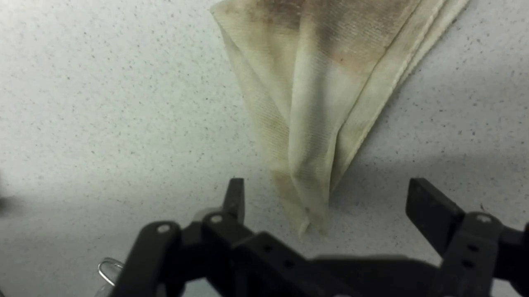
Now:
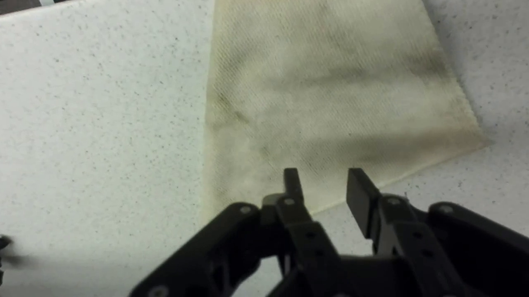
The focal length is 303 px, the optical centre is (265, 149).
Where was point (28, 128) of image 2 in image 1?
[19, 4]
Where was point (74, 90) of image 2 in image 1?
out of view
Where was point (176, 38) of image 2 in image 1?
out of view
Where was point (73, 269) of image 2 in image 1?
[64, 211]
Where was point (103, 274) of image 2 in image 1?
[99, 216]
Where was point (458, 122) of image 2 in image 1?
out of view
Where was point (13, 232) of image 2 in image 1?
out of view
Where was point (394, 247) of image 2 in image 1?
on the gripper
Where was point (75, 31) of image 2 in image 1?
out of view
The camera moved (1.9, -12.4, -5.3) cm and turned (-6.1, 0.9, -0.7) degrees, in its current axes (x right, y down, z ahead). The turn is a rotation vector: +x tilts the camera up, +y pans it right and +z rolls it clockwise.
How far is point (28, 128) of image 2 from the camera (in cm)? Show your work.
In image 1: (19, 4)
Lens distortion: small
Without the rotation = (19, 4) rotated by (6.1, -0.9, 0.7) degrees = (-2, -44)
Parallax in y = -44 - 128 = -172 px
Pixels from centre = -44 - 149 = -193 px
Depth = (focal length * move down - pixels from centre * move ahead) / parallax = (303 * (-12.4) - (-193) * (-5.3)) / (-172) = (-3757.2 - 1022.9) / (-172) = -4780.1 / (-172) = 27.8 cm
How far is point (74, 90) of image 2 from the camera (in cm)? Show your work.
In image 1: out of view, so can't triangulate
Estimated depth: about 25.2 cm
